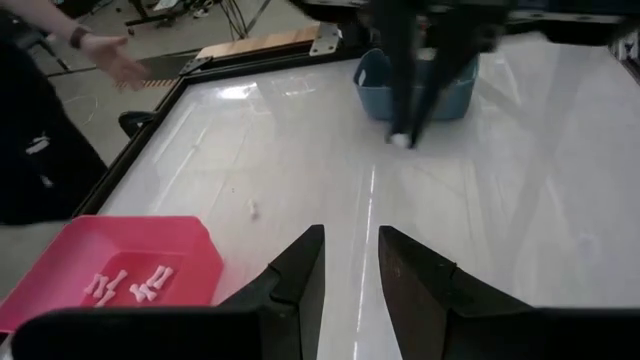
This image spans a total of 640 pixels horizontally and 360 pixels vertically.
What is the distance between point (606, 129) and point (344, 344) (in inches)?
14.31

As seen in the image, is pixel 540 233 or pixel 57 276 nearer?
pixel 540 233

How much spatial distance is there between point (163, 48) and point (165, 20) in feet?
2.994

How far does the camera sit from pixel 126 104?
106.30 inches

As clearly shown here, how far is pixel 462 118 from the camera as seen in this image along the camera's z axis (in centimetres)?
41.9

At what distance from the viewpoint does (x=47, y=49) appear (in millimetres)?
3761

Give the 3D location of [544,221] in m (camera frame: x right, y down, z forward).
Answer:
(0.209, 0.036, 0.302)

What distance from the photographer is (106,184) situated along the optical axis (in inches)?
19.43

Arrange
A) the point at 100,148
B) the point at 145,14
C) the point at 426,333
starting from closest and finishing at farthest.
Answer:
the point at 426,333, the point at 100,148, the point at 145,14

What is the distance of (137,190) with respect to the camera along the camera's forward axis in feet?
1.593

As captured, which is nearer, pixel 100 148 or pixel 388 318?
pixel 388 318

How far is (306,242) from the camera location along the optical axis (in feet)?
0.293

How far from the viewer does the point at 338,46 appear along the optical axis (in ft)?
1.934

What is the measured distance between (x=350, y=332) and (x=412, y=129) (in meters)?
0.186

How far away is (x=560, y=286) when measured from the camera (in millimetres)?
263

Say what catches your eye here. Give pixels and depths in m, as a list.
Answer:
- table (300,160): 0.442 m

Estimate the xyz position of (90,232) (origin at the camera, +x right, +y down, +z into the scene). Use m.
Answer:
(-0.273, 0.058, 0.377)

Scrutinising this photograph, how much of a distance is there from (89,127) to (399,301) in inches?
125.19
